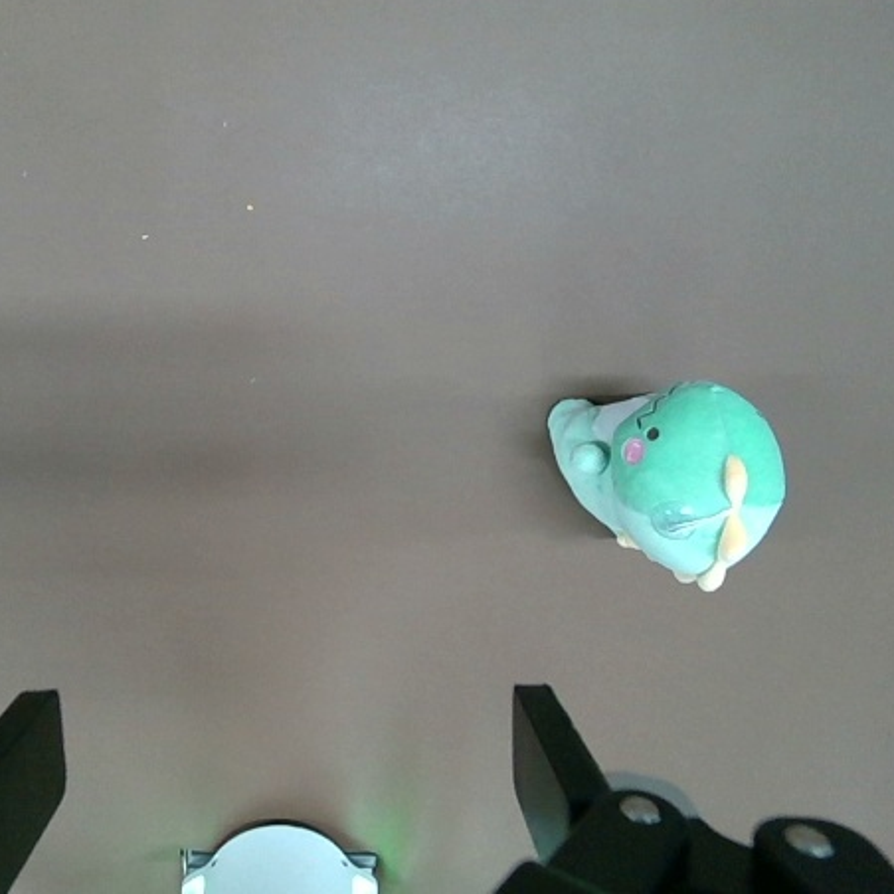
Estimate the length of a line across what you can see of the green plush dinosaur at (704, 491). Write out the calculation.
True span ≈ 13.7 cm
Opposite edges: (611, 403), (758, 542)
Apparent span = √((758 − 611)² + (542 − 403)²) = 202 px
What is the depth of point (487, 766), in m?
0.72
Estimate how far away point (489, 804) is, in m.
0.73
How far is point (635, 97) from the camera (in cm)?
56.3
